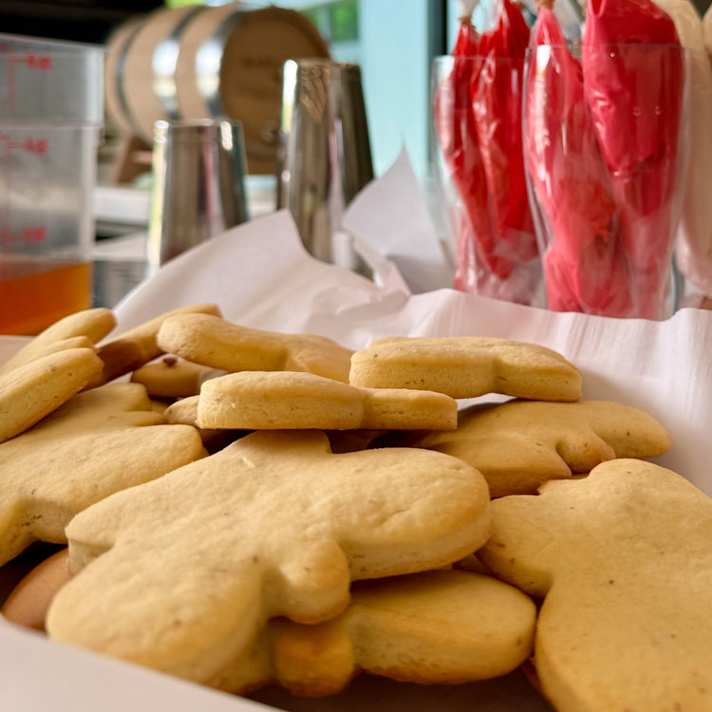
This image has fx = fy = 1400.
The width across the metal cocktail shaker @ [321, 149] works out to 7.2 centimetres.
The span of the metal cocktail shaker @ [321, 149] along its longest direction is 16.0 centimetres.
